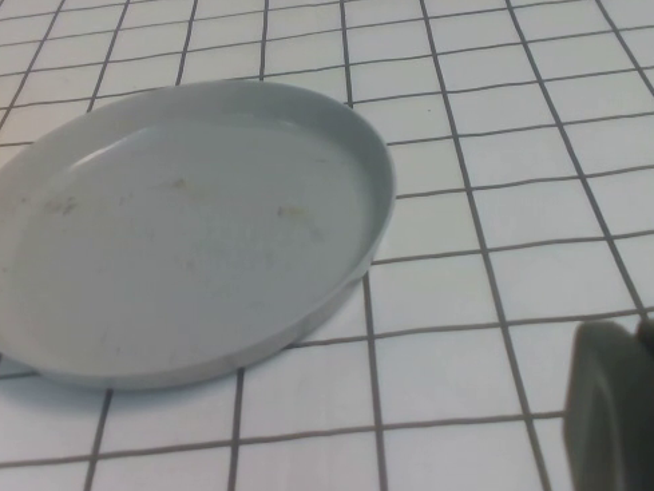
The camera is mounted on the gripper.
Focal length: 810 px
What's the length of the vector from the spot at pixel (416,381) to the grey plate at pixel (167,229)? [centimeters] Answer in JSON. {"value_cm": 14.0}
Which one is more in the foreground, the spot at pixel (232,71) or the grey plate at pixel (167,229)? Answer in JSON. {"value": "grey plate at pixel (167,229)"}
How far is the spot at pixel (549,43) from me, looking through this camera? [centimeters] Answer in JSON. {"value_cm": 43.4}
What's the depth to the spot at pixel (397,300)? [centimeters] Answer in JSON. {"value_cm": 31.3}
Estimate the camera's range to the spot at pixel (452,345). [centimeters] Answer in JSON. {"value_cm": 29.3}
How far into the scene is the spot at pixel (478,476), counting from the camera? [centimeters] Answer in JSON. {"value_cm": 25.4}
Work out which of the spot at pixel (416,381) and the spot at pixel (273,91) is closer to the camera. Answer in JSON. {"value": "spot at pixel (416,381)"}
